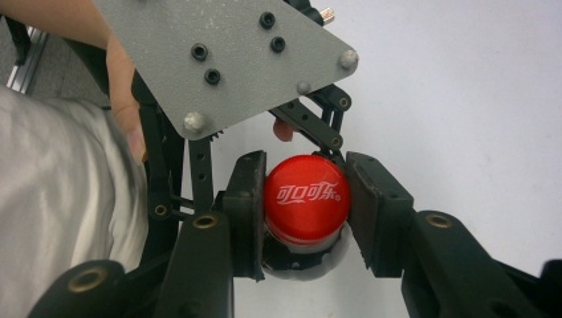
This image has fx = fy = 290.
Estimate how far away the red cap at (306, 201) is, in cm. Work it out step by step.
True size ≈ 3.0 cm
Edge pixels: (306, 155), (306, 244)
Apparent size = 244 - 155 = 89 px
Distance from the camera = focal length * true size / apparent size = 290 * 3.0 / 89 = 9.8 cm
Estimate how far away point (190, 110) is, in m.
0.103
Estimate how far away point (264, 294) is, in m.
0.249
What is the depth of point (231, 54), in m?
0.101
